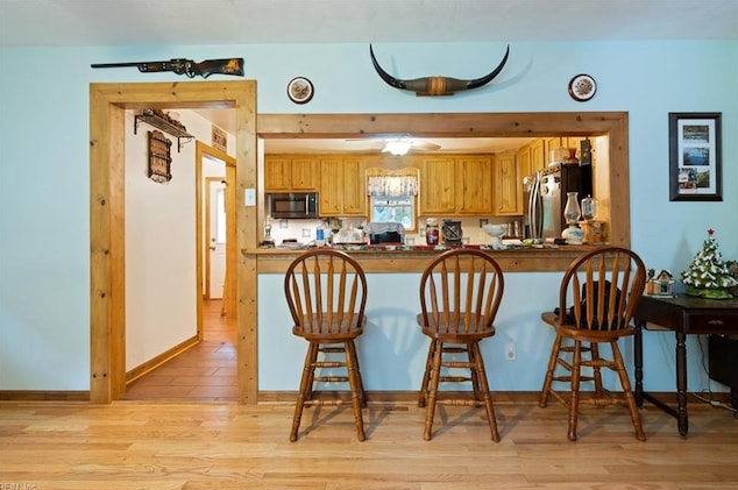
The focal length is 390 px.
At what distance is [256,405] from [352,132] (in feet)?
6.02

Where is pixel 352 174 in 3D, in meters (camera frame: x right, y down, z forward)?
(-0.24, -1.01, 5.61)

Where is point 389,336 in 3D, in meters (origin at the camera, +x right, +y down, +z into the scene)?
(0.13, 0.59, 2.51)

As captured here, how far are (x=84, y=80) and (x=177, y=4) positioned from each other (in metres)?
0.98

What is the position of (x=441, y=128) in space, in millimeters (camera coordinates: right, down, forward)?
(467, -747, 2524)

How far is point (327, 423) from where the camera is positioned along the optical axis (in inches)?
87.0

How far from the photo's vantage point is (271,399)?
2495 mm

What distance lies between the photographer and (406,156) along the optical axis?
5699 mm

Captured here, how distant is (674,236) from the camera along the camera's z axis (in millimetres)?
2477

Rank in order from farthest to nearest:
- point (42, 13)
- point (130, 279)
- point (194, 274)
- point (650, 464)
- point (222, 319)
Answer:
point (222, 319), point (194, 274), point (130, 279), point (42, 13), point (650, 464)

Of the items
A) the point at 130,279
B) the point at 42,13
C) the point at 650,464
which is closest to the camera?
the point at 650,464

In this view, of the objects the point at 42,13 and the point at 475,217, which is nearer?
the point at 42,13

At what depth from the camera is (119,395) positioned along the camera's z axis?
2.58 metres

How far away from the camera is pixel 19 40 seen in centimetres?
245

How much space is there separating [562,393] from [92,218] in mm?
3187

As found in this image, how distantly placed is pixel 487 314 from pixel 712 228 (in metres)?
1.68

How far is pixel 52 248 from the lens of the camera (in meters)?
2.54

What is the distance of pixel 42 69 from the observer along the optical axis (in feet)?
8.36

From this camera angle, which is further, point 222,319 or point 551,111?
point 222,319

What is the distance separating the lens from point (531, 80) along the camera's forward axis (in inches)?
98.6

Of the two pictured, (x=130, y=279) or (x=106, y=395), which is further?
(x=130, y=279)

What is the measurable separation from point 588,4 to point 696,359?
224cm

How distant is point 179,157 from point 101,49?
1223mm
